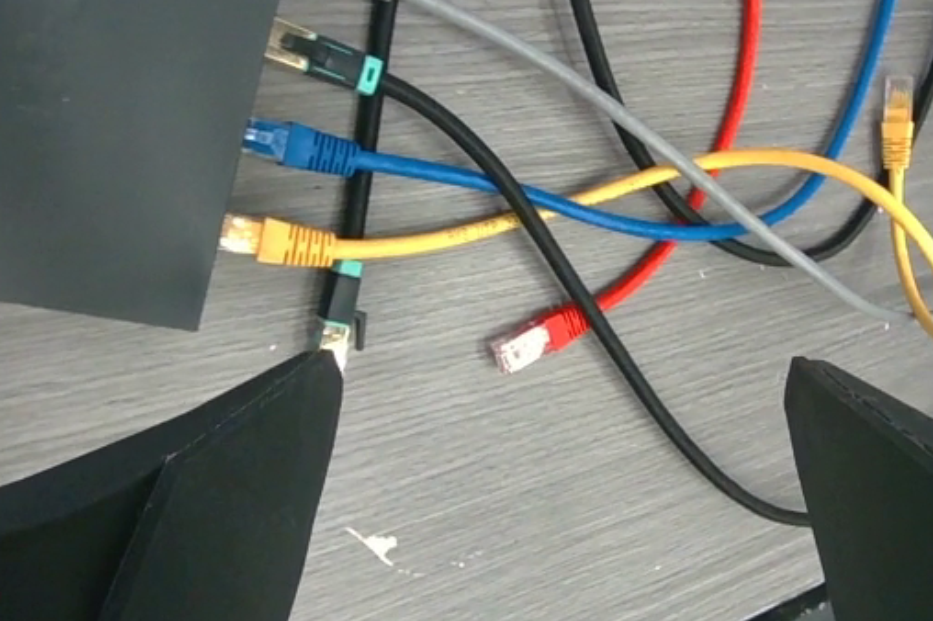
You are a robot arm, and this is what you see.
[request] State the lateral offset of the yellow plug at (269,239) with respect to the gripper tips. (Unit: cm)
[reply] Left: 8.6 centimeters.
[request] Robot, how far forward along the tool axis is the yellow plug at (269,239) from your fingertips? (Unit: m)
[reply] Roughly 0.075 meters.
